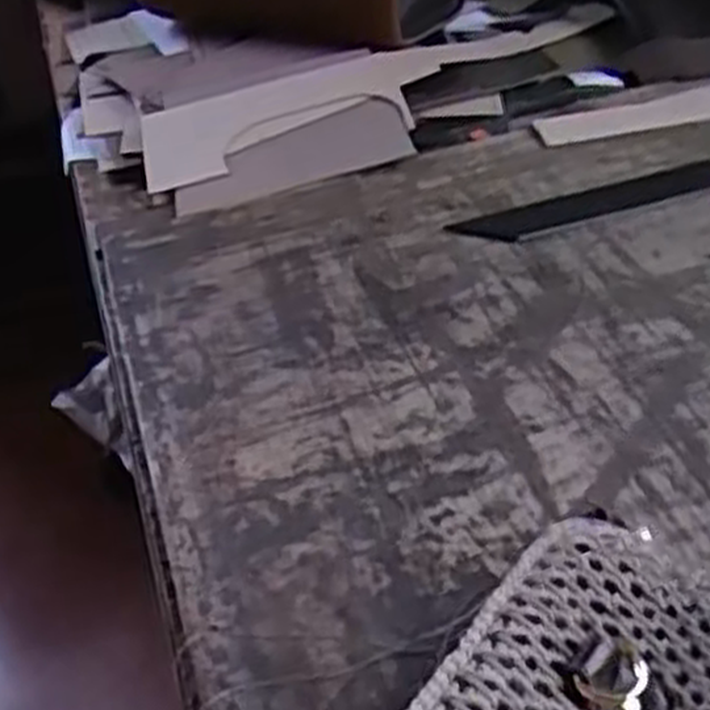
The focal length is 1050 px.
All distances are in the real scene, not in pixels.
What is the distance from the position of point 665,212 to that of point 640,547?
1.081 feet

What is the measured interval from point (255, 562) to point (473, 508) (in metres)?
0.104

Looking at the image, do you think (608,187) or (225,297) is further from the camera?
(608,187)

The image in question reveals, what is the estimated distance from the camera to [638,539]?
410 mm

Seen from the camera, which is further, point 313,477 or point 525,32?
point 525,32

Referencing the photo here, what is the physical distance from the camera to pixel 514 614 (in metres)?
0.372

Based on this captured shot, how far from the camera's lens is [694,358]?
562 mm

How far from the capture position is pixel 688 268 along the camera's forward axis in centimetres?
62.2

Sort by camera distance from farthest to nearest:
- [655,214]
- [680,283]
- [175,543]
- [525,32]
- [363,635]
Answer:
[525,32] → [655,214] → [680,283] → [175,543] → [363,635]

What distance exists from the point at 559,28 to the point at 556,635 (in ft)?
2.408

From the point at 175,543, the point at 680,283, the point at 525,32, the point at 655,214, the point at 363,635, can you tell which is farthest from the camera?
the point at 525,32

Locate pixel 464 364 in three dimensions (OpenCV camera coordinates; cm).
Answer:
(6.0, 0.5, 57.5)

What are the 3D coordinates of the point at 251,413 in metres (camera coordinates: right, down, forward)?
(-0.055, 0.031, 0.559)

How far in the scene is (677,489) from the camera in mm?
491

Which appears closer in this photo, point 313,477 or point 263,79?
point 313,477

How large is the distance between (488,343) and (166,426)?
184mm

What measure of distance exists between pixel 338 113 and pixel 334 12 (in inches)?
14.46

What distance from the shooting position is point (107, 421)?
3.975 ft

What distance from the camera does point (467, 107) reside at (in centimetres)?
87.0

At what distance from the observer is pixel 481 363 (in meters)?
0.574

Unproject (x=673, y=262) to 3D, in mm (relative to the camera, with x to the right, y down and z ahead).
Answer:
(190, -56, 631)

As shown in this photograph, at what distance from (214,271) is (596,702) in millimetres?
404

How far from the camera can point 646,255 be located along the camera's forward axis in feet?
2.093
